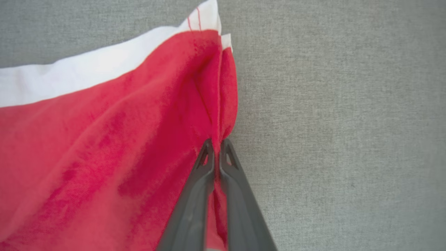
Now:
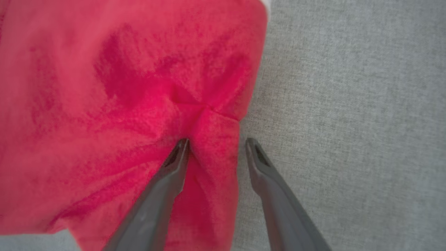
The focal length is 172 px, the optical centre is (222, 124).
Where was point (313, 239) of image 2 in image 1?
on the gripper
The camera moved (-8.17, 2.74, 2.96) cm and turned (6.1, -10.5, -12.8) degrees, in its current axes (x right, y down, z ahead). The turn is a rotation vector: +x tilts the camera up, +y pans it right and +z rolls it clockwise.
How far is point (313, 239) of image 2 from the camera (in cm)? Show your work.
Match in image 1: it moves with the camera, so can't triangulate
Depth ≈ 5.3 cm
